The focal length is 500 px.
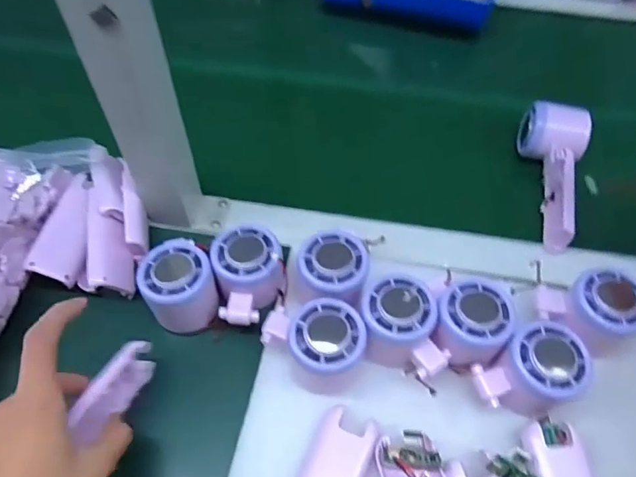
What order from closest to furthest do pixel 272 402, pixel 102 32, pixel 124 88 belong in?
pixel 102 32, pixel 124 88, pixel 272 402

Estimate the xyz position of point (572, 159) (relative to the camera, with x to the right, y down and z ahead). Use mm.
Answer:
(243, -75, 480)

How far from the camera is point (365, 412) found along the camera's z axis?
37.5 cm

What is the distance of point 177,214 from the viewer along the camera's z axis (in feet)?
1.474

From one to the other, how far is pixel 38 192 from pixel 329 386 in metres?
0.293

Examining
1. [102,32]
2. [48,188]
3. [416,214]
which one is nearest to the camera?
[102,32]

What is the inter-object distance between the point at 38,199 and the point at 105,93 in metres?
0.139

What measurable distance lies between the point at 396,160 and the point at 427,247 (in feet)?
0.733

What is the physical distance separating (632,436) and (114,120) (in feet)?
1.460

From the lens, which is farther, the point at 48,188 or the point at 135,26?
the point at 48,188

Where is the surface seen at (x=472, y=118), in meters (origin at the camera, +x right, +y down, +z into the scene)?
(0.194, -0.151, 0.632)

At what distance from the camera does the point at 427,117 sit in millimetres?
648

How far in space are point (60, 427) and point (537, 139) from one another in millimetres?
476

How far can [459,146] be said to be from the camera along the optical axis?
0.637 meters

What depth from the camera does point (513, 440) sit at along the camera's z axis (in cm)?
36.5

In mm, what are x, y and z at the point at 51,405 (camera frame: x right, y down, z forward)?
(-153, 95, 288)

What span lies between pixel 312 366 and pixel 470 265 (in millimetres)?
185

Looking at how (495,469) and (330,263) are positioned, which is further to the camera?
(330,263)

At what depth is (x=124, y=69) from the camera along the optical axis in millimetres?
326

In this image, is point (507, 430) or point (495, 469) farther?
point (507, 430)

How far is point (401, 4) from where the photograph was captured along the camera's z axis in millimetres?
663

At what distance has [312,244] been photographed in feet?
1.297

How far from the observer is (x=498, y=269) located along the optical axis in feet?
1.450
